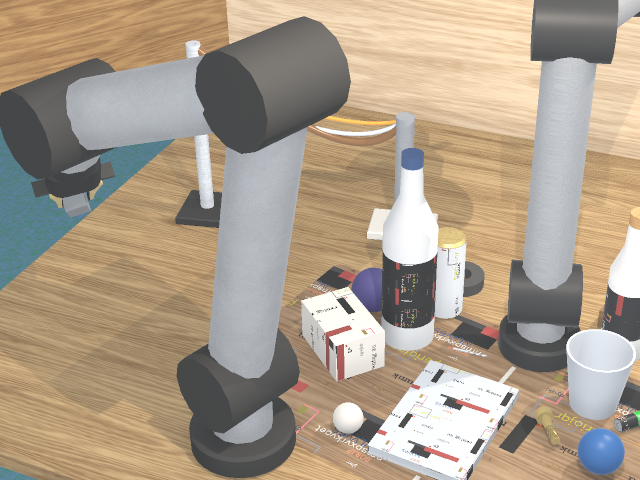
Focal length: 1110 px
How far into the scene is the cup near column 593, row 385, counting from the camera?

4.6 ft

depth of the ball near column 601, row 451

4.4 ft

9 ft — is the bottle near column 409, row 261 closer than that to the camera? Yes or no?

yes

